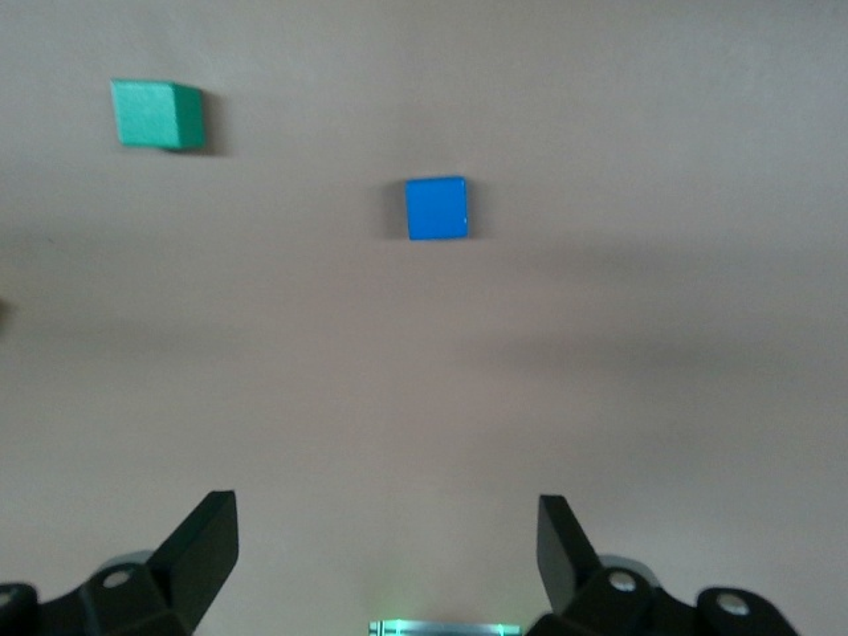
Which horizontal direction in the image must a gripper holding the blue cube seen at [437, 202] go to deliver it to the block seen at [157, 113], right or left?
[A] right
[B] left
B
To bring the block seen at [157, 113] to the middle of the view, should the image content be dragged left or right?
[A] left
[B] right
B
